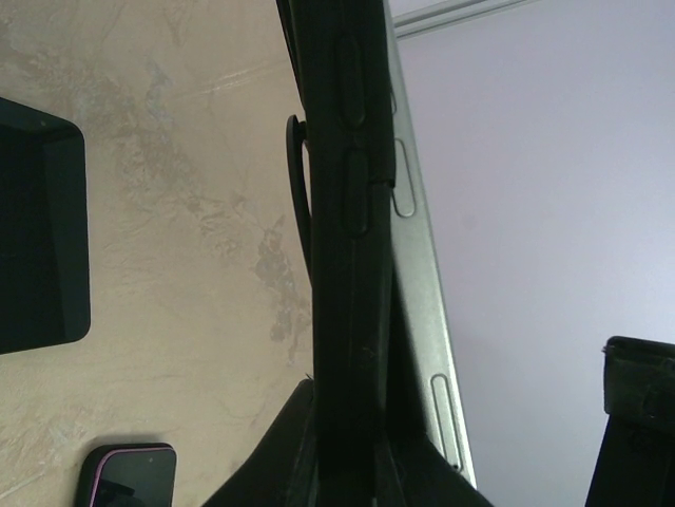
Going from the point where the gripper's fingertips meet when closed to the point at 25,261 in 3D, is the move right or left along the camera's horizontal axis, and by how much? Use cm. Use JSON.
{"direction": "left", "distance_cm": 18.5}

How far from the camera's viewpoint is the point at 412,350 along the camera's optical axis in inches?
2.74

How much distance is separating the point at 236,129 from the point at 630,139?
0.596 meters

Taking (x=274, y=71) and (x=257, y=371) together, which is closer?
(x=257, y=371)

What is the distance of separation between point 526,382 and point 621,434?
614 millimetres

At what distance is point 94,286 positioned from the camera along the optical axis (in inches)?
11.38

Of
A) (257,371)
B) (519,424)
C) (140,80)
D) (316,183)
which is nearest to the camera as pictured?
(316,183)

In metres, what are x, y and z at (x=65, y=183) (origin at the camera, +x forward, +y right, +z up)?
(0.267, -0.179, 0.047)

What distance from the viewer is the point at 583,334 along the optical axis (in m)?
0.666

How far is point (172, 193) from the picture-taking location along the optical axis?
0.375 m

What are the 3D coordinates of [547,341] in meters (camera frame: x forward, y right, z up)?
(0.683, 0.349, -0.145)

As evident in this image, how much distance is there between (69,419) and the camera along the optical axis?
0.855ft

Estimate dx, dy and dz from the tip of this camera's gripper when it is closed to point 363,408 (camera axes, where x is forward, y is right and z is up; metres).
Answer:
(-0.032, 0.002, 0.010)

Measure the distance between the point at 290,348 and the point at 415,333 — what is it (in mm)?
505

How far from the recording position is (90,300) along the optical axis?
0.276 m

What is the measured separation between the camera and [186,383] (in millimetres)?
363

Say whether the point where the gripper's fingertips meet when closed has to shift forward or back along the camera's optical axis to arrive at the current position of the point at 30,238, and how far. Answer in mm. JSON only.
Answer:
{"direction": "forward", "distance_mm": 147}

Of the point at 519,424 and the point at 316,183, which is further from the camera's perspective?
the point at 519,424

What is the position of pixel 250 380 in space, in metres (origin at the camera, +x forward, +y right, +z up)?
(0.457, -0.098, -0.140)

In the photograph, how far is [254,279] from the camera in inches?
19.35

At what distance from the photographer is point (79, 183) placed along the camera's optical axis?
0.276 meters

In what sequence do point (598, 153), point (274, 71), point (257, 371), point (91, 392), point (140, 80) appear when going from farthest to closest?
point (598, 153)
point (274, 71)
point (257, 371)
point (140, 80)
point (91, 392)

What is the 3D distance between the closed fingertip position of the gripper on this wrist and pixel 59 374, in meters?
0.245

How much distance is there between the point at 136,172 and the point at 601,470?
1.163 feet

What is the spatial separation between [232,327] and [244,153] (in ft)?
0.692

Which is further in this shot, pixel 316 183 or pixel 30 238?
pixel 30 238

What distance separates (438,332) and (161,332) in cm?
32.4
